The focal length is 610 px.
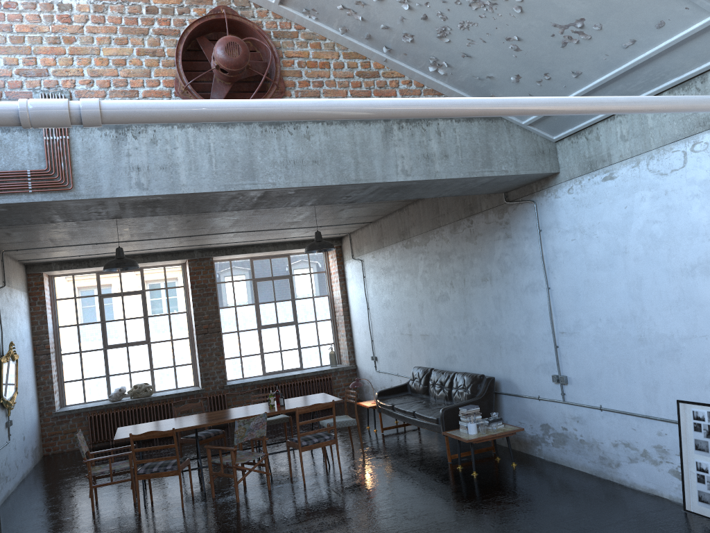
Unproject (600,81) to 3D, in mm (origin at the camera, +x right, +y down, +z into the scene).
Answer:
(2250, -1691, 5628)

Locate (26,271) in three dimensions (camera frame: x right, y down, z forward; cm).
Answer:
(-673, 9, 1257)

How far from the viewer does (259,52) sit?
6.35m

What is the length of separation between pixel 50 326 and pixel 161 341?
91.1 inches

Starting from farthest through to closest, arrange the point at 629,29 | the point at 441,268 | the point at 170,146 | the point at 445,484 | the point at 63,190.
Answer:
the point at 441,268 → the point at 445,484 → the point at 170,146 → the point at 63,190 → the point at 629,29

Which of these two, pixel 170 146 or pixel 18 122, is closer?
pixel 18 122

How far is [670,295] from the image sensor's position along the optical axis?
5661 mm

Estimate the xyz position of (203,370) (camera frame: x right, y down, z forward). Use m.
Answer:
(-3.34, 2.29, 13.56)

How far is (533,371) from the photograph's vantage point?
7.82 meters

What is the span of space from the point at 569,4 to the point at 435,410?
5711mm

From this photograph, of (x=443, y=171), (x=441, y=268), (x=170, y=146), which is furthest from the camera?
(x=441, y=268)

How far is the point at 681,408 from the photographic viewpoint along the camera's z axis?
564cm

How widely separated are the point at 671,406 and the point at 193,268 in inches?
409

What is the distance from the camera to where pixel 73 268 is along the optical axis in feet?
42.2

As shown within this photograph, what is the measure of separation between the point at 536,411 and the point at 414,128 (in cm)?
396

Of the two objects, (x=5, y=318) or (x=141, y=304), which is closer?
(x=5, y=318)

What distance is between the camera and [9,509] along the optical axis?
8.56 meters

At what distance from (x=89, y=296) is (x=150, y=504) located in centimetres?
700

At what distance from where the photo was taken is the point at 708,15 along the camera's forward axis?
452 cm

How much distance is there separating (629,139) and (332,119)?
167 inches

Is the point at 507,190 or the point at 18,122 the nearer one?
the point at 18,122

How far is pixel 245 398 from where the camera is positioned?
13.8 meters

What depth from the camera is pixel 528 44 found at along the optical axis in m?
5.47
